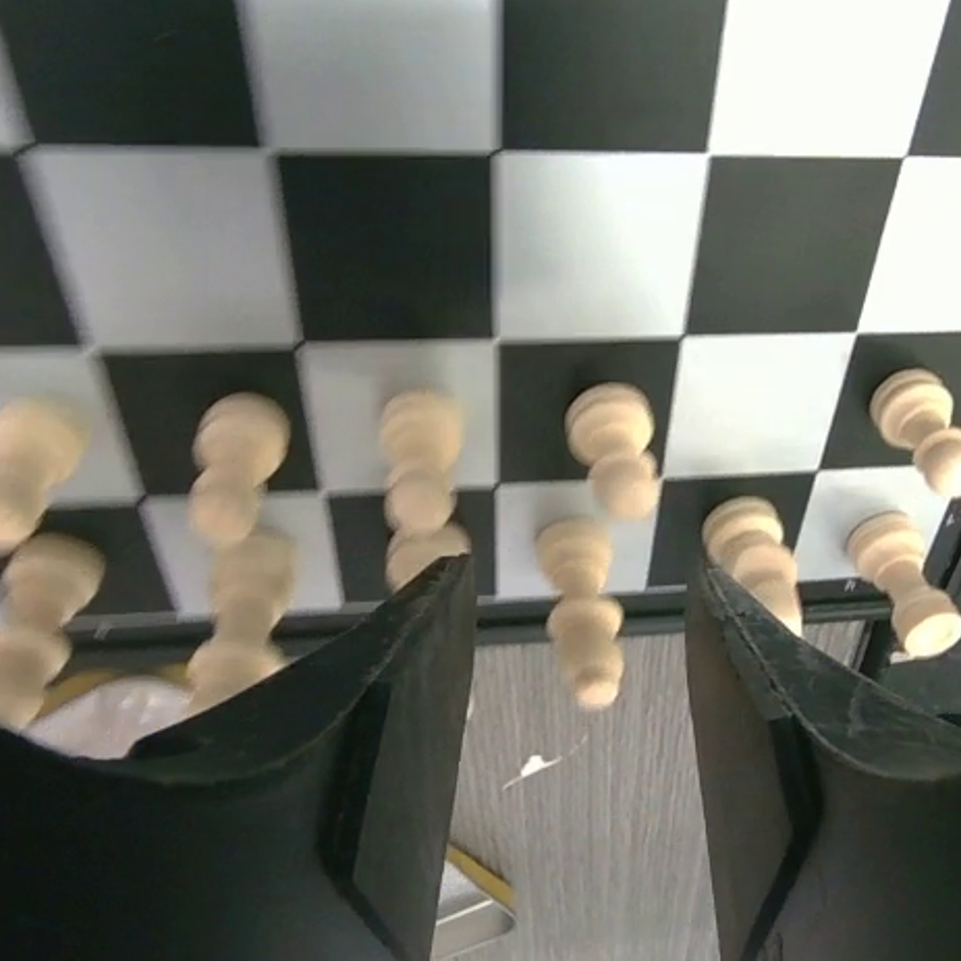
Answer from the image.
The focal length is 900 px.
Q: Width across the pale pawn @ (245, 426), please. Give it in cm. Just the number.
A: 1.5
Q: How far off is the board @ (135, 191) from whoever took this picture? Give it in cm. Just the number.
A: 14.1
